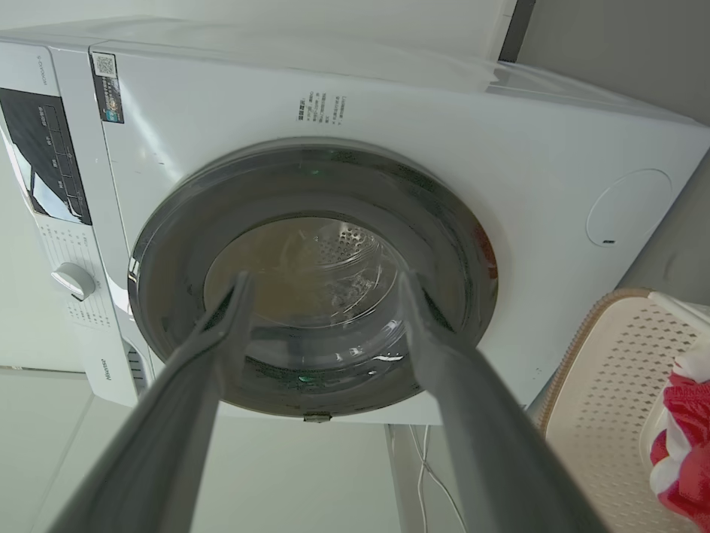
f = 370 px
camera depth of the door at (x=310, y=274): 23in.
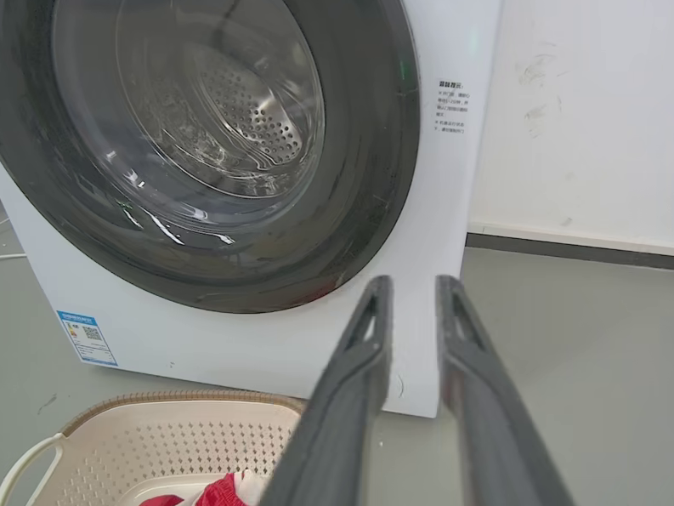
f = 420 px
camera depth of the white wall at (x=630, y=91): 32in.
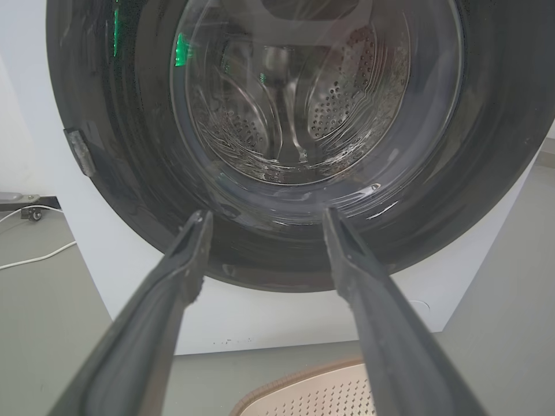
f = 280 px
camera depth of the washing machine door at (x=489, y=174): 13in.
